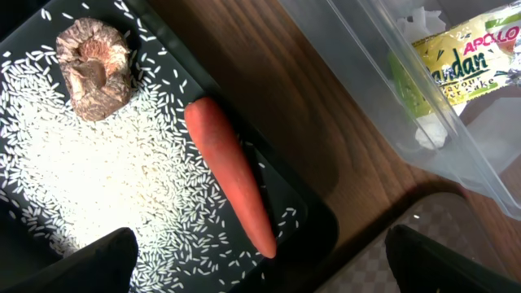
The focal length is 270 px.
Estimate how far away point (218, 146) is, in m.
0.185
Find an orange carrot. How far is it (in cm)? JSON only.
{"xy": [210, 130], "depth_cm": 18.2}
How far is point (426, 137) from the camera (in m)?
0.169
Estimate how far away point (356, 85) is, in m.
0.204
